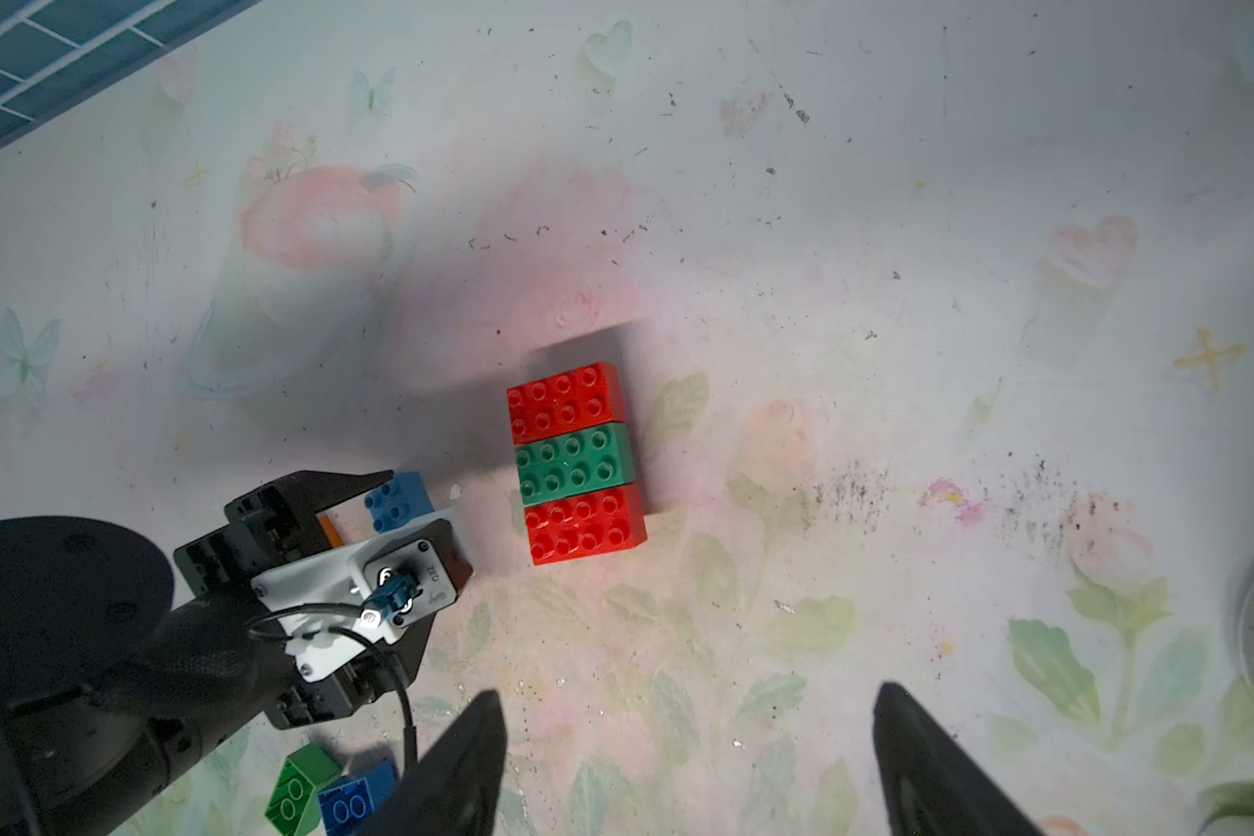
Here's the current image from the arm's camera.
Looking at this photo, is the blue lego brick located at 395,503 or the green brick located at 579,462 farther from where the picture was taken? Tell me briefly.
That would be the blue lego brick.
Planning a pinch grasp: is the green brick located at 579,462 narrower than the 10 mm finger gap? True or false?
false
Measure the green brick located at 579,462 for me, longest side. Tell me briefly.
About 67 mm, I think.
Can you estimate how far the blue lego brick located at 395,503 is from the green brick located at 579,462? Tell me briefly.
Roughly 142 mm.
